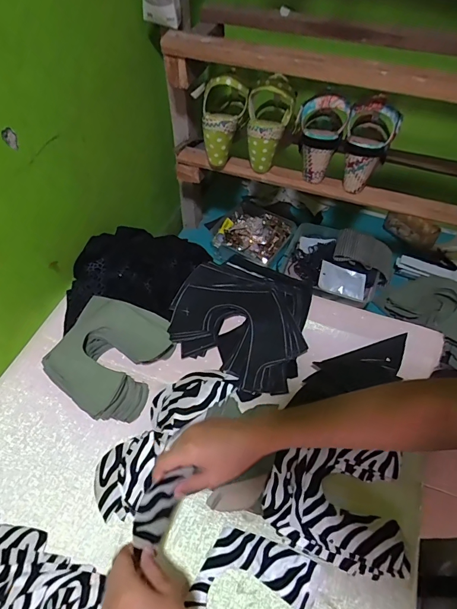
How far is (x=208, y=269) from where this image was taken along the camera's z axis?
65.7 cm

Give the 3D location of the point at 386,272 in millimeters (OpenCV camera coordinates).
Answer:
(341, -69, 812)

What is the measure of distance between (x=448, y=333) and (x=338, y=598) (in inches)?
20.91

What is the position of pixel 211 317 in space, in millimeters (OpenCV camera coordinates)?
(-28, 21, 622)

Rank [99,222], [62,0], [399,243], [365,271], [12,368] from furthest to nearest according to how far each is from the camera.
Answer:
[399,243] > [365,271] > [99,222] > [12,368] > [62,0]

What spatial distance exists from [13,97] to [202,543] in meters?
0.578

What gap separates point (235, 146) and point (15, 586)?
78.3 centimetres

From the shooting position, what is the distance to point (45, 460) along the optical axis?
501 mm

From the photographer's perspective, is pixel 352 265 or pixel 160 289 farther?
pixel 352 265

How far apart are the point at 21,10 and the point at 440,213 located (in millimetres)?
667

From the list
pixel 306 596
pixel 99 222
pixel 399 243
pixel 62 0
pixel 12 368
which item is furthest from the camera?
pixel 399 243

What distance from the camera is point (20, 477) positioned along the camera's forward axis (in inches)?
19.16

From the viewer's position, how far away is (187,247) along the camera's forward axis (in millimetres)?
668

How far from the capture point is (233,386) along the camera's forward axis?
1.839 feet

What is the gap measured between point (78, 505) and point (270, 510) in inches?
9.42

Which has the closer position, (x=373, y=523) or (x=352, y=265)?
(x=373, y=523)

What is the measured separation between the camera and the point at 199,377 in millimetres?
563

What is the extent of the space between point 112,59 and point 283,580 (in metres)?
0.768

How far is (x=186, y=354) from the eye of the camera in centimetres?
59.2

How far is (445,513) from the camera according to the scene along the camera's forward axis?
46.96 inches

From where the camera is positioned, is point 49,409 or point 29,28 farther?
point 49,409

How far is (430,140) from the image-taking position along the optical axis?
89.1 cm

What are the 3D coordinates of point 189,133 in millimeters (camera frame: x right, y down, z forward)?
(-82, -361, 790)
